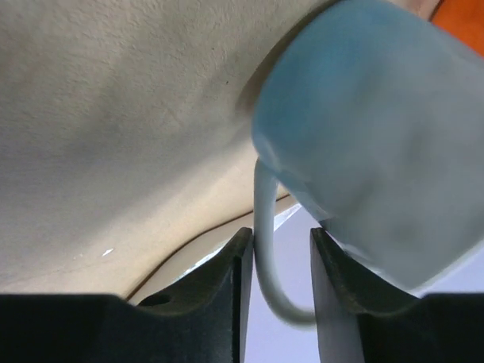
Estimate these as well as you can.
(1) left or right of the gripper, the light blue mug located at (411, 146)?
Solution: right
